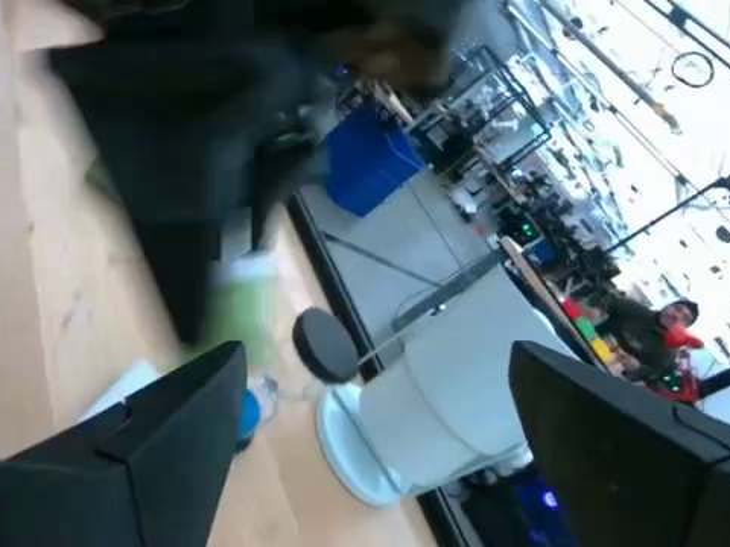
- Between point [418, 224] and point [575, 385], which is further from where the shot was taken?
- It's point [418, 224].
- Camera distance of point [38, 272], in centimeters?
- Point [38, 272] sits about 26.3 cm away.
- Guess how far point [63, 391] is from the lens. [centimeters]
- The camera is 23.6 cm from point [63, 391].
- Which is further off, point [364, 287] or point [425, 237]?
- Farther: point [425, 237]
- Give the depth of point [257, 494] relative to the camera. [centimeters]
- About 29.9 cm from the camera.
- Give an estimate of the distance between point [257, 494] and point [364, 287]. [centimeters]
- roughly 251.2 cm
- What is the distance between point [575, 385] and point [38, 272], measured point to point, in centimeters?
- Roughly 28.3 cm.
